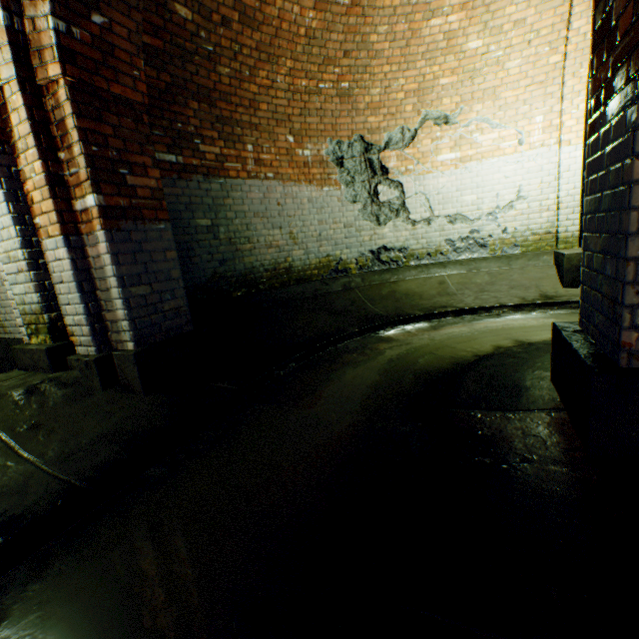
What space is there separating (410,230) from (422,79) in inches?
92.1

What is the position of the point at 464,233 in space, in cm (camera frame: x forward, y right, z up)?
(584, 265, 158)

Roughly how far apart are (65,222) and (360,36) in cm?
473

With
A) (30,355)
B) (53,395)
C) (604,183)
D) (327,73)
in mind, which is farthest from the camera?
(327,73)

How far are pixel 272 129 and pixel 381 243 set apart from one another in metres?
2.63

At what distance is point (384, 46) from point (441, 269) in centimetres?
360

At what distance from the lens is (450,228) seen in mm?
5852

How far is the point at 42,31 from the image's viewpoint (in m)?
2.26

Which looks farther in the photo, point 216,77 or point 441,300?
point 441,300

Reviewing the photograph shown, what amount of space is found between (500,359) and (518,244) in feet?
12.9

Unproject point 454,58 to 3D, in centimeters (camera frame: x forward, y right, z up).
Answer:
(494, 209, 404)

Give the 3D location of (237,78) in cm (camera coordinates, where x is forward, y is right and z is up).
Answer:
(424, -109, 320)

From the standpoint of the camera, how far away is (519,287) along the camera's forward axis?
17.0 ft

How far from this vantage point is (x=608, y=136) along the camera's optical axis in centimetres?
140

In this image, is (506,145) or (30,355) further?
(506,145)

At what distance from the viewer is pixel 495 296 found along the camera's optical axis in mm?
5035

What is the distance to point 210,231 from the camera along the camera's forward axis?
14.1ft

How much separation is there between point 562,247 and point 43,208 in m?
6.77

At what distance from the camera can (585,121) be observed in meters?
4.88

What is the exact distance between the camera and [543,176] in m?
5.26

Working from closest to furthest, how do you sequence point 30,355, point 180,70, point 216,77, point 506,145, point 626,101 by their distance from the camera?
point 626,101 < point 30,355 < point 180,70 < point 216,77 < point 506,145

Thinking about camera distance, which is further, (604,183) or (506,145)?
(506,145)

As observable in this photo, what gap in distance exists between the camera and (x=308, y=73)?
4738 mm
